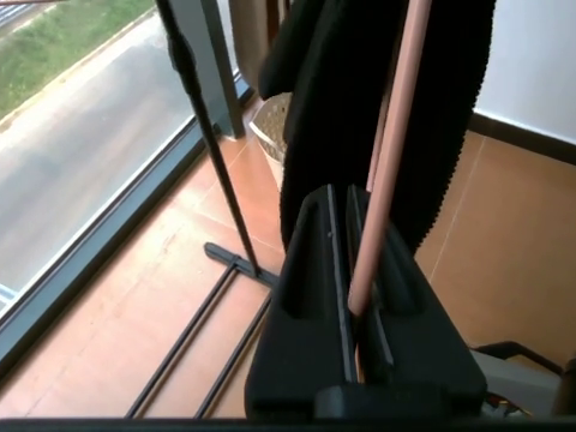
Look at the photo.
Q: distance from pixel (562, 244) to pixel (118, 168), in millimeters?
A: 1505 millimeters
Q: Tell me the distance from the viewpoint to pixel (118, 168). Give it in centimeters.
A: 135.8 centimeters
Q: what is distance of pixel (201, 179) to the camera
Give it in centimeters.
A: 146.7 centimeters
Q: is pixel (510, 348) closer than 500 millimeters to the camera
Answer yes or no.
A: no
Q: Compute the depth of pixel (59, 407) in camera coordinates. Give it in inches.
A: 42.6 inches
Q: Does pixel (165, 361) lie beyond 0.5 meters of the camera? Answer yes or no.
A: yes
